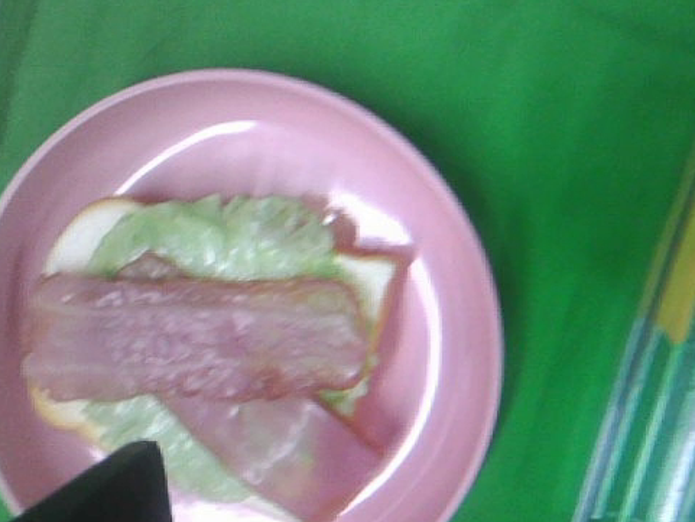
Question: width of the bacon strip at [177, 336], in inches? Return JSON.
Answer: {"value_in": 1.7}

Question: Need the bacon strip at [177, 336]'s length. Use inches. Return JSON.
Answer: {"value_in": 5.2}

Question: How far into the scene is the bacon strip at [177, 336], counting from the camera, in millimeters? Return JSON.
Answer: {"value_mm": 272}

